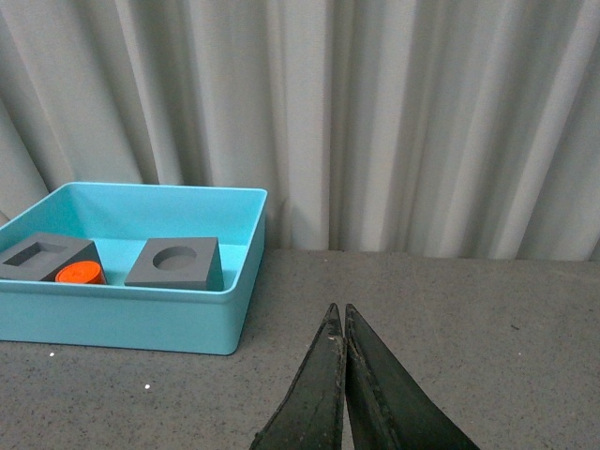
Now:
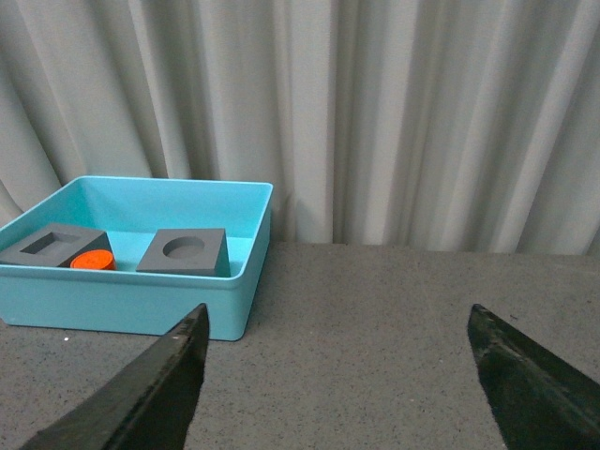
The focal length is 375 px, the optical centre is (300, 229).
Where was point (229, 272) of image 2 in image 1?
[222, 283]
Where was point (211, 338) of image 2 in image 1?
[203, 353]
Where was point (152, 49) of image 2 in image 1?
[141, 51]
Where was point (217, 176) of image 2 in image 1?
[210, 181]
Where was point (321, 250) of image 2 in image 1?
[317, 258]
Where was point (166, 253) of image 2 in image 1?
[156, 264]
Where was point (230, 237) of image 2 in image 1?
[223, 245]
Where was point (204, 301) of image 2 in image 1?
[196, 316]
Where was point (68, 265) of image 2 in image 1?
[54, 278]
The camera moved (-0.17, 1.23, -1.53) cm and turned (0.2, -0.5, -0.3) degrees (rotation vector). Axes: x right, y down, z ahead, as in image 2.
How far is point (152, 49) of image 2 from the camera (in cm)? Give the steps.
Match in image 1: (141, 51)
Lens distortion: small
Corrected for the turn = (141, 51) rotated by (-0.2, 0.5, 0.3) degrees = (146, 52)
Disparity in x = 146 − 152 = -6 px, too small to triangulate
Estimated depth ≈ 48.4 cm
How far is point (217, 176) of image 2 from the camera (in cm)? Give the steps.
Match in image 1: (210, 181)
Lens distortion: small
Corrected for the turn = (210, 181) rotated by (-0.2, 0.5, 0.3) degrees = (214, 182)
Disparity in y = 182 − 176 = 6 px, too small to triangulate
Estimated depth ≈ 61.1 cm
